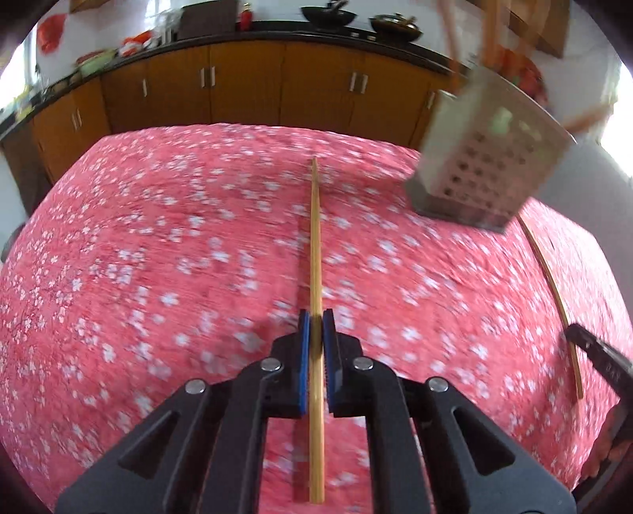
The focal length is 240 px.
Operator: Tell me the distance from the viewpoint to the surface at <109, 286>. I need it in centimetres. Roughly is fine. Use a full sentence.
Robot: The picture puts the surface at <109, 286> at a depth of 12 cm.
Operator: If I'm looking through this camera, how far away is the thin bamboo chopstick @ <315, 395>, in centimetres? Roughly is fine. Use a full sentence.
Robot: Relative to the camera, the thin bamboo chopstick @ <315, 395> sits at a depth of 10 cm.
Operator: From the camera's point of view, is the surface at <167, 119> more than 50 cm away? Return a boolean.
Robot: true
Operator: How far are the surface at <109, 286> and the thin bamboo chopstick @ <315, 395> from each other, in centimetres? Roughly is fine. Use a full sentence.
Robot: The thin bamboo chopstick @ <315, 395> lies at a distance from the surface at <109, 286> of about 15 cm.
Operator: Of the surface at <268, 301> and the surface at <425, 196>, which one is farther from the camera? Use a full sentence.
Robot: In this photo, of the surface at <425, 196> and the surface at <268, 301>, the more distant one is the surface at <425, 196>.
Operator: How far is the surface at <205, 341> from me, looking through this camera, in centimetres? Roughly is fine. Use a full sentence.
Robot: Seen from the camera, the surface at <205, 341> lies at a depth of 11 cm.
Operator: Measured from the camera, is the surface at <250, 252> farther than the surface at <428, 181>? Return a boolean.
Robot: false
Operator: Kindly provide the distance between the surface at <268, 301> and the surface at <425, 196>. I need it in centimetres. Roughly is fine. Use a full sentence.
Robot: The estimated distance from the surface at <425, 196> to the surface at <268, 301> is 16 cm.
